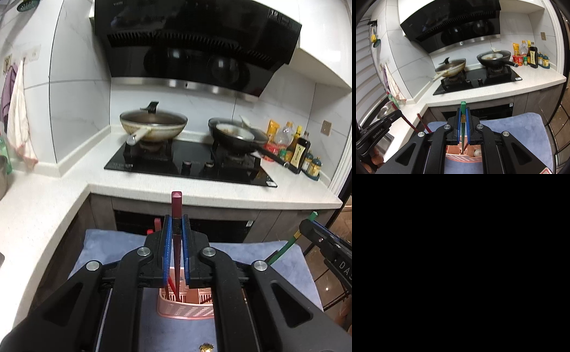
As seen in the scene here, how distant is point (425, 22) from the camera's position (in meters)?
0.51

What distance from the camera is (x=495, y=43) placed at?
845mm

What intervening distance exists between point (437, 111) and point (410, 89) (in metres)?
0.32

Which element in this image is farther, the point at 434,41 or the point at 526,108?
the point at 434,41

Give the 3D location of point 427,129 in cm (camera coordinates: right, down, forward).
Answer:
(-12.2, 14.2, 23.7)

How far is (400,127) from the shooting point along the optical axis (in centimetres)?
43.6

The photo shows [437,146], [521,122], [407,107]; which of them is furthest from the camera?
[407,107]

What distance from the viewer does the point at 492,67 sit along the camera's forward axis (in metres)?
0.73

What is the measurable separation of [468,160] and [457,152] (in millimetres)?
61

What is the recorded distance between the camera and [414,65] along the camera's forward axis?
74.2cm

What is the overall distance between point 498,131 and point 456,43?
2.986ft

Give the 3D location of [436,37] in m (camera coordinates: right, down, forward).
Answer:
(-0.291, -0.537, 0.761)

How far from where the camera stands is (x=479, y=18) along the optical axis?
582 mm

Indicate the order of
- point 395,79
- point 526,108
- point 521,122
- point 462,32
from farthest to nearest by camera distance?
point 462,32
point 395,79
point 526,108
point 521,122

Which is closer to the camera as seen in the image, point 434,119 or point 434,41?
point 434,119

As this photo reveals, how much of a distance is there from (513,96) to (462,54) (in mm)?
757

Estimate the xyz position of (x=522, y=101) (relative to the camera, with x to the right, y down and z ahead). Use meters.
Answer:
(0.446, 0.106, 0.509)

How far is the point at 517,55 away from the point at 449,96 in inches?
33.62

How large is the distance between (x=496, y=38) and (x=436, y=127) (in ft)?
3.45

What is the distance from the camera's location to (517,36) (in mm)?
728

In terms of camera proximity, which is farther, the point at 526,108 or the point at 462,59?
the point at 462,59

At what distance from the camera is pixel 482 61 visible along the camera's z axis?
2.207 feet

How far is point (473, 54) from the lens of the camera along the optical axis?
3.151ft
